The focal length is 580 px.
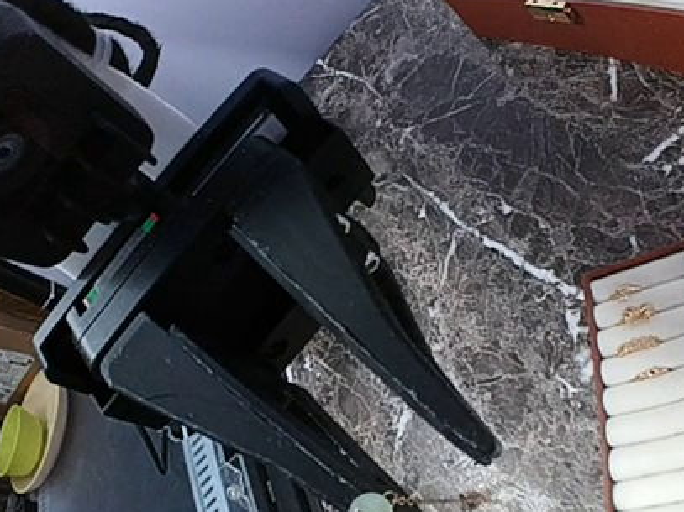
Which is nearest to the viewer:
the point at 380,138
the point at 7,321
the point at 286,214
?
the point at 286,214

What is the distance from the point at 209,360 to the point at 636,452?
0.20 metres

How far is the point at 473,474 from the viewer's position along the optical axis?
299mm

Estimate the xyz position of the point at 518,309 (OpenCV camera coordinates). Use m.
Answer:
(0.103, 0.031, 0.325)

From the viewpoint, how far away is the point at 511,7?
1.214ft

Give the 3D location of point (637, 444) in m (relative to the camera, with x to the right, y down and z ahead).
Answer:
(0.132, 0.084, 0.224)

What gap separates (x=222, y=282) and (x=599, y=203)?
252 millimetres

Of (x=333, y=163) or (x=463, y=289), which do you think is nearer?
(x=333, y=163)

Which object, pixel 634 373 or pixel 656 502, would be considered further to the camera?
pixel 634 373

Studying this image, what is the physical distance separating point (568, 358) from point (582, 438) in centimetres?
4.5

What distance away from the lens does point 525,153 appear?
0.37 meters

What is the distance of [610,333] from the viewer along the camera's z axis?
25.6 cm

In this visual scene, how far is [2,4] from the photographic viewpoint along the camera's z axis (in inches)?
2.52

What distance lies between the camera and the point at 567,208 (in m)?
0.33

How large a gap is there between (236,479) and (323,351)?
12.6 centimetres

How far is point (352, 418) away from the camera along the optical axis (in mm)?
380

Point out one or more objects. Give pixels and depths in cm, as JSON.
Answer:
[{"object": "open box", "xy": [609, 17], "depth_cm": 30.3}]

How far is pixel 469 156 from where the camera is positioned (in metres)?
0.41
